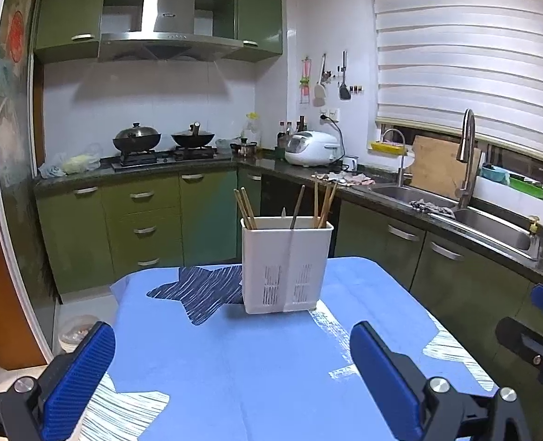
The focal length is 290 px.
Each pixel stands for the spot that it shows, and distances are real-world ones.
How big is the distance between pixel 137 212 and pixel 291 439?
5.141 feet

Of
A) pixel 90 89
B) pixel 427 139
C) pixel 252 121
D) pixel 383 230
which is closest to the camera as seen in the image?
pixel 383 230

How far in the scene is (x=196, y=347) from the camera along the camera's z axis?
0.386 metres

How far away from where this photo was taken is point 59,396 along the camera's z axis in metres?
0.054

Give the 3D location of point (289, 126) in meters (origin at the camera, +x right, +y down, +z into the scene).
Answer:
(0.149, -0.702, 2.073)

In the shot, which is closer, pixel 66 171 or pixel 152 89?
pixel 66 171

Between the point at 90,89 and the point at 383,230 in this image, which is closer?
the point at 383,230

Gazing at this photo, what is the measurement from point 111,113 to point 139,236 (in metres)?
0.969

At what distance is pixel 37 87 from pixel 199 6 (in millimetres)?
1383

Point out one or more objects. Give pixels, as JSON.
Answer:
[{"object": "slim utensil", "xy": [297, 210]}]

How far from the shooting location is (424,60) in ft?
4.127

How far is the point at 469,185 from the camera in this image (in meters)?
1.053

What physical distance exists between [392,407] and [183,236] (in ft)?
5.985

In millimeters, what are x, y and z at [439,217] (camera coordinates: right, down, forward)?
(583, -24, 867)

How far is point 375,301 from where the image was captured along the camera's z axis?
20.97 inches

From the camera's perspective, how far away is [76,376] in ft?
0.217

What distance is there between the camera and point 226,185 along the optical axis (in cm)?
185.1

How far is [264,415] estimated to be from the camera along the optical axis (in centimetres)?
28.3
